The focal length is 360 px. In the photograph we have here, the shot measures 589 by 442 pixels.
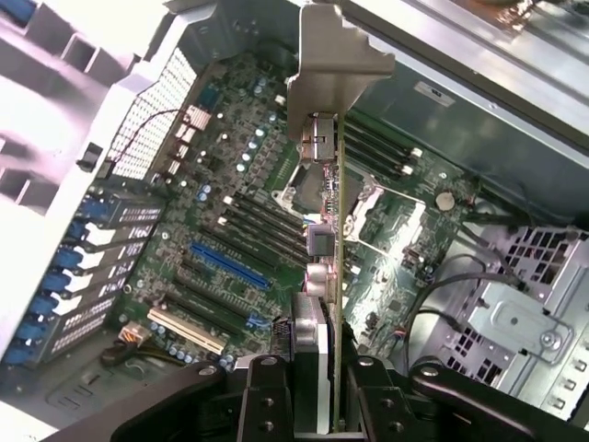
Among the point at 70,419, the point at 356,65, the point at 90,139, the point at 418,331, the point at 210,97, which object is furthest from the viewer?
the point at 418,331

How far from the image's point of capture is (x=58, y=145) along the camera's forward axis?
0.392 meters

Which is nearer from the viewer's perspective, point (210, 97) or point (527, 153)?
point (527, 153)

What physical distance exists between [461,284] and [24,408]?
0.402 metres

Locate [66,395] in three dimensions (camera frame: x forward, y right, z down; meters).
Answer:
(0.273, -0.173, 0.130)

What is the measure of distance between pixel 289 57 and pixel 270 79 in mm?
41

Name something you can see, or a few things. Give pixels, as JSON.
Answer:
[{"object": "gpu", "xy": [324, 241]}]

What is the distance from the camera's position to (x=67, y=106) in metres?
0.390

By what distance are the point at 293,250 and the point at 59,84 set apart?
0.311 metres

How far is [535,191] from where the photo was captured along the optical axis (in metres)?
0.341

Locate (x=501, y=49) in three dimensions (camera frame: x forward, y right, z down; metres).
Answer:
(0.402, 0.232, -0.197)

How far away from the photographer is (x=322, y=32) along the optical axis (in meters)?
0.096

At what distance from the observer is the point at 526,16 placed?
1.283 feet

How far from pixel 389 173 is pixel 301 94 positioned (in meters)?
0.283

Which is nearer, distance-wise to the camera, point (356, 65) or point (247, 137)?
point (356, 65)

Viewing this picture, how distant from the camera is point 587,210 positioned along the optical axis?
317mm

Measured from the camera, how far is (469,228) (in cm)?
39.9

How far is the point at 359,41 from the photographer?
9.6 centimetres
